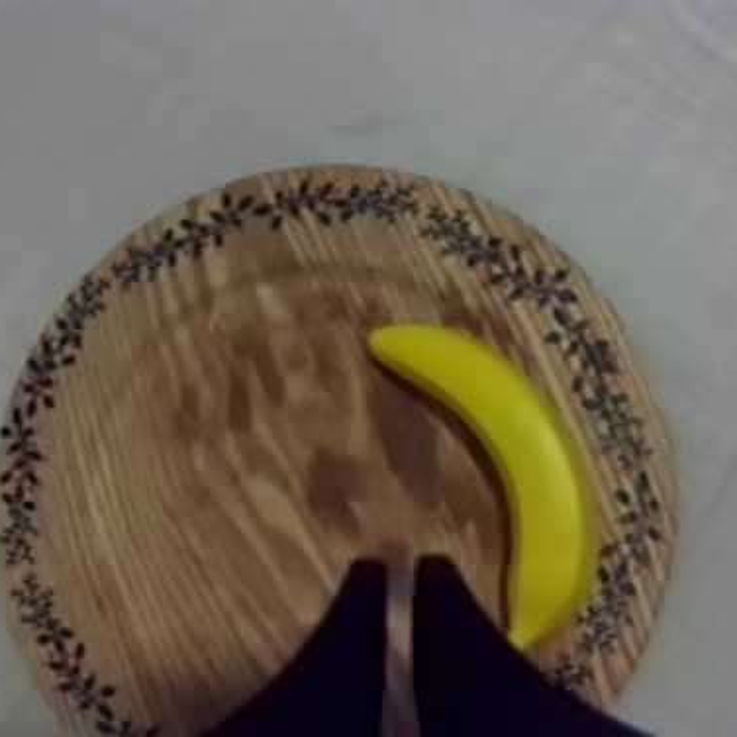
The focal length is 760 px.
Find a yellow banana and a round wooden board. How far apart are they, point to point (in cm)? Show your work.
Yellow banana: at (440, 359), depth ≈ 33.5 cm
Round wooden board: at (224, 461), depth ≈ 35.5 cm
Offset across the image ≈ 11.1 cm
Depth offset = 35.5 - 33.5 = 2.0 cm
Total distance = √(offset across the image² + depth offset²) = √(11.1² + 2.0²) = 11.3 cm
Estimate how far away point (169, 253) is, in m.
0.387
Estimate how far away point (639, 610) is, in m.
0.294
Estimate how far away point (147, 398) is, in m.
0.371
